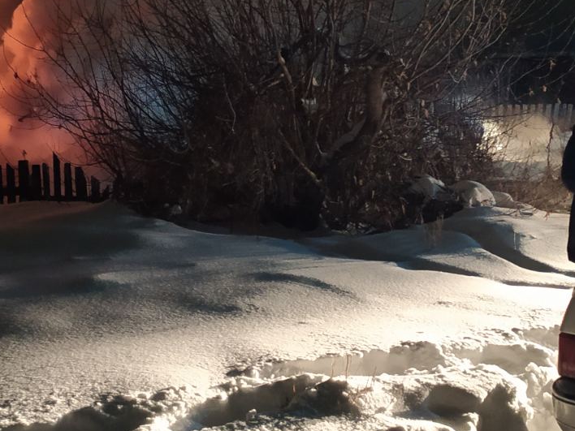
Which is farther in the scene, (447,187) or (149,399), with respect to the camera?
(447,187)

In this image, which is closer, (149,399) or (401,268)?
(149,399)

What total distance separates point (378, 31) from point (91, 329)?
547 centimetres

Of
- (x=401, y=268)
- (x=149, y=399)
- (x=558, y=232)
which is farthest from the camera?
(x=558, y=232)

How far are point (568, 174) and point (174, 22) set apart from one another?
5.24 m

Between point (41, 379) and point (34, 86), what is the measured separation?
241 inches

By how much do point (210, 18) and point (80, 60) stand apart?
1.69 m

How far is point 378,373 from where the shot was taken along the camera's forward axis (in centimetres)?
433

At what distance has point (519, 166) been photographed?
39.8 feet

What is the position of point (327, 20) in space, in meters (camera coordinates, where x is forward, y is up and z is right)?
(8.47, 2.03, 0.42)

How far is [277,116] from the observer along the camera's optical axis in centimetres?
856

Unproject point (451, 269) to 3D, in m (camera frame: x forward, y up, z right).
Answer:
(6.82, -0.42, 1.31)

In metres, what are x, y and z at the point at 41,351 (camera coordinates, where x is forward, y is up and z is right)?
(4.22, -0.68, -1.25)

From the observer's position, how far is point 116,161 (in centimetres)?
982

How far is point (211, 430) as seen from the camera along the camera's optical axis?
3438 mm

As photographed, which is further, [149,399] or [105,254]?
[105,254]

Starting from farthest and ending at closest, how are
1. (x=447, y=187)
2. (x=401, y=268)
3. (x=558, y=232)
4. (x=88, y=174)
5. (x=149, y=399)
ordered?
1. (x=88, y=174)
2. (x=447, y=187)
3. (x=558, y=232)
4. (x=401, y=268)
5. (x=149, y=399)

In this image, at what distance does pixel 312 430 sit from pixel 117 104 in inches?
258

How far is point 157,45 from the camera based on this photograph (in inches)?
348

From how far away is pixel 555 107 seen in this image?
17772 mm

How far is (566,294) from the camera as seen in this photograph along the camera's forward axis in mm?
6174

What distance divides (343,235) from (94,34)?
3523 mm

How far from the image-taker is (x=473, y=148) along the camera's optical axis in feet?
35.1
